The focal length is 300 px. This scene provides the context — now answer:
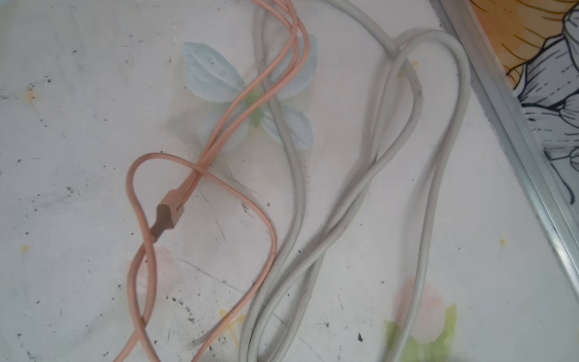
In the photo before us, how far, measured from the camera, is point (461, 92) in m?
0.246

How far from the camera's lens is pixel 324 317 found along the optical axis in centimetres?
21.0

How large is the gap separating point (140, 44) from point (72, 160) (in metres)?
0.095

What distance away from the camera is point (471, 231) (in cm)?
23.1

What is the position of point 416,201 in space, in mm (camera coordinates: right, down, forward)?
(99, 16, 231)

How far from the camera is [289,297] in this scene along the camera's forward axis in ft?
0.691

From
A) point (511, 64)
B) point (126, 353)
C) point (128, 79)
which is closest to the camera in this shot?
point (126, 353)

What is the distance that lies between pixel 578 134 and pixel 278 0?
28.0 centimetres

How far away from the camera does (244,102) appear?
0.232 metres

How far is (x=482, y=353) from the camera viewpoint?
215mm

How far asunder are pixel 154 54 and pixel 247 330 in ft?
0.665

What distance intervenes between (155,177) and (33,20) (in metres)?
0.141

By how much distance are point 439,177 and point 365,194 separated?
55mm

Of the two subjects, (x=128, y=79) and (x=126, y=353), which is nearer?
(x=126, y=353)

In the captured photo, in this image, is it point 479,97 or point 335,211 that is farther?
point 479,97

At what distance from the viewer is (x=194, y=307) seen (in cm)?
20.4

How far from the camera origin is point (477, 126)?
246 millimetres

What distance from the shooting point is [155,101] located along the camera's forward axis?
22.7 centimetres

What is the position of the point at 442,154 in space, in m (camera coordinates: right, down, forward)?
(0.118, -0.018, 0.231)

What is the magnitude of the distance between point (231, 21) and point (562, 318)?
0.340 m

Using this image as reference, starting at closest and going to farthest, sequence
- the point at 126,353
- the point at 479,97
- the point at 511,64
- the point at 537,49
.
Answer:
1. the point at 126,353
2. the point at 479,97
3. the point at 537,49
4. the point at 511,64

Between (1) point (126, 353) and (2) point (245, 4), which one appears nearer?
(1) point (126, 353)

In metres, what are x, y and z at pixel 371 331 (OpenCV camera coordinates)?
(0.061, 0.106, 0.211)
